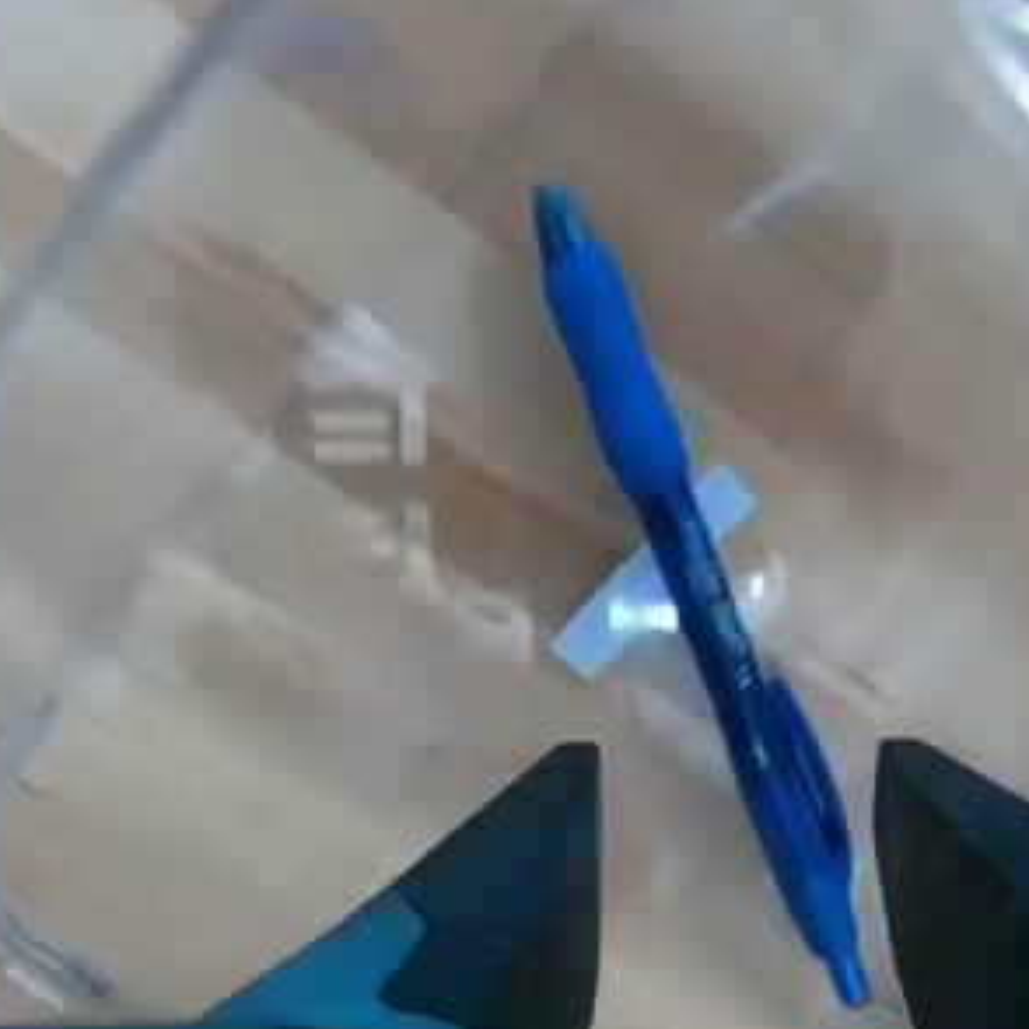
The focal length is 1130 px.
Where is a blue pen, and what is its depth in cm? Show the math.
Pixel: (694, 593)
Endpoints: (545, 187), (867, 986)
Span in pixels = √((867 − 545)² + (986 − 187)²) = 861 px
True span ≈ 14.2 cm
Distance from the camera = focal length × true span ÷ span in pixels = 1130 × 14.2 ÷ 861 = 18.6 cm
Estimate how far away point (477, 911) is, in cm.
7.0
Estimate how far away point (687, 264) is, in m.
0.172
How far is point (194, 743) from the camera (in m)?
0.185
